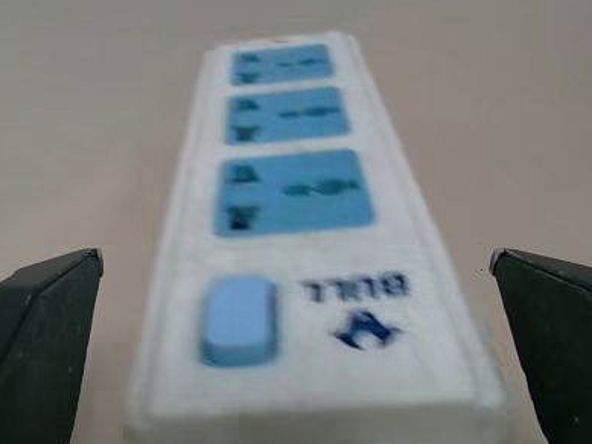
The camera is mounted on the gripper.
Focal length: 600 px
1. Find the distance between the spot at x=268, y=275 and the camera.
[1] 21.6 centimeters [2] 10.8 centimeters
[2] 10.8 centimeters
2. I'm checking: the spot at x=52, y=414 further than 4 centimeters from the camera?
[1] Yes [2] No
[1] Yes
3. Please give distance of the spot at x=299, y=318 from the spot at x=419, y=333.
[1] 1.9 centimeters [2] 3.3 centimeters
[1] 1.9 centimeters
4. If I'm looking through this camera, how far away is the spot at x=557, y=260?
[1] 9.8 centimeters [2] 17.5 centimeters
[1] 9.8 centimeters
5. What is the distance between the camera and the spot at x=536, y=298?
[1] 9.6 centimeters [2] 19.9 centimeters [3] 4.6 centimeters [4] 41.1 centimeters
[1] 9.6 centimeters
